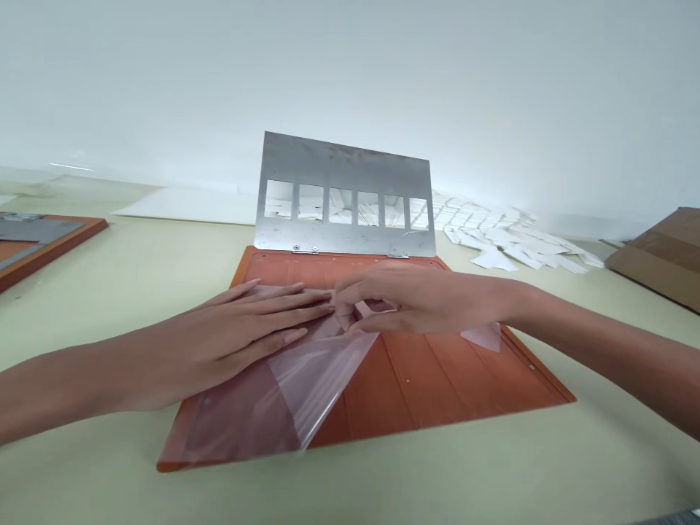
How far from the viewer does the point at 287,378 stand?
0.562 ft

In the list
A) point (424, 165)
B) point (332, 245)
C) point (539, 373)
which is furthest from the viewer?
point (424, 165)

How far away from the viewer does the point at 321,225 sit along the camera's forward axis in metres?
0.343

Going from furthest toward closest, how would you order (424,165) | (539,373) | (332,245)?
(424,165) → (332,245) → (539,373)

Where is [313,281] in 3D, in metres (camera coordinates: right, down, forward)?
(-0.045, 0.031, 0.280)

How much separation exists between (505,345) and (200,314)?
0.955 feet

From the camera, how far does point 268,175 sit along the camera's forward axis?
336 mm

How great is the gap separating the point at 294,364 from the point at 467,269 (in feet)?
1.134

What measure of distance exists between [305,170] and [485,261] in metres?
0.385

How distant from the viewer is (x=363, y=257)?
0.351m

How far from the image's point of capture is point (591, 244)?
0.723 m

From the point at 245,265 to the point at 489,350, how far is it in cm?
29.8

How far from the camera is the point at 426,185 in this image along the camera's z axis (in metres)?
0.402

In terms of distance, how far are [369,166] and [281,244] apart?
22.7 cm

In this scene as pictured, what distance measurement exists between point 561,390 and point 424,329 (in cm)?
17.3

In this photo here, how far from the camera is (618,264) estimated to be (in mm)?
503

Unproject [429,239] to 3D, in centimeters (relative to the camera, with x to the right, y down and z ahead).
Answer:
(13.5, -5.3, 38.9)

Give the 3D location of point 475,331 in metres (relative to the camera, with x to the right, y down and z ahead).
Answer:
(0.136, 0.099, 0.250)

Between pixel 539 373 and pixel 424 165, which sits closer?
pixel 539 373

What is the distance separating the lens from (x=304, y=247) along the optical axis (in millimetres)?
329

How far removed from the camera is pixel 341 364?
0.603 feet
